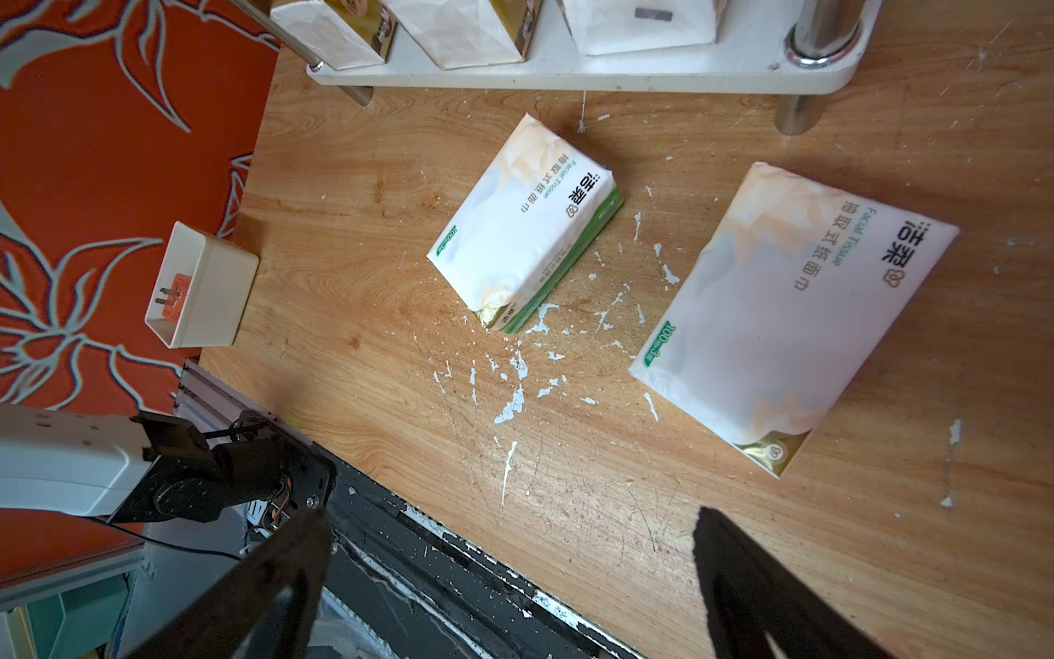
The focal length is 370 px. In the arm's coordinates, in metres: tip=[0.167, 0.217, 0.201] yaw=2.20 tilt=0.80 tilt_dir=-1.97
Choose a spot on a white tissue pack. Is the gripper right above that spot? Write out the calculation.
White tissue pack: at (814, 264)
Going straight down, the gripper lands at: (646, 450)
Gap right in the image ~ 0.095 m
Gap up in the image ~ 0.095 m
Image right, in the arm's axes = (cos(yaw), sin(yaw)) = (cos(2.20), sin(2.20)) = (-0.589, 0.808)
Image up, in the arm's axes = (-sin(yaw), cos(yaw)) = (-0.808, -0.589)
Move = gap right * image right + gap up * image up = 0.095 * (-0.589, 0.808) + 0.095 * (-0.808, -0.589) = (-0.133, 0.021) m
Goal = tip + move = (0.167, 0.217) + (-0.133, 0.021) = (0.034, 0.238) m
Distance to move = sqrt((-0.133)**2 + 0.021**2) = 0.135 m
Lined up (within 0.02 m)? 0.135 >= 0.02, so no
